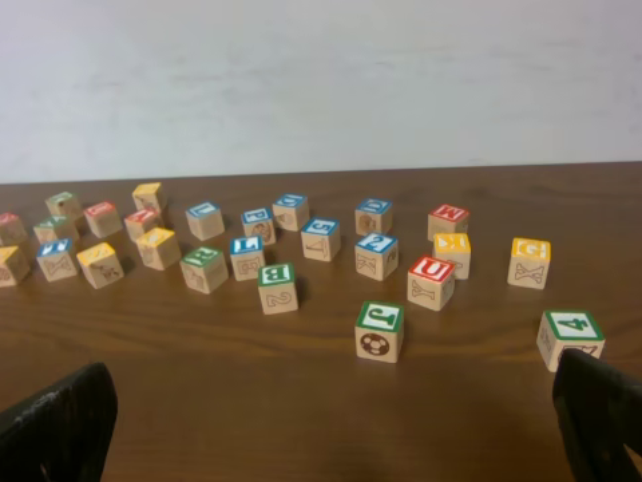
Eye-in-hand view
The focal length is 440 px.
Along the gripper's pointing direction, how far is the fingertip plane from the block located at <567, 330>? Report lengths in centimeters. Number only.
Answer: 16.7
is the gripper right of the cube located at <428, 281>
True or false?
Answer: false
Does the block located at <567, 330> lie on the left-hand or right-hand side of the gripper?
Answer: right
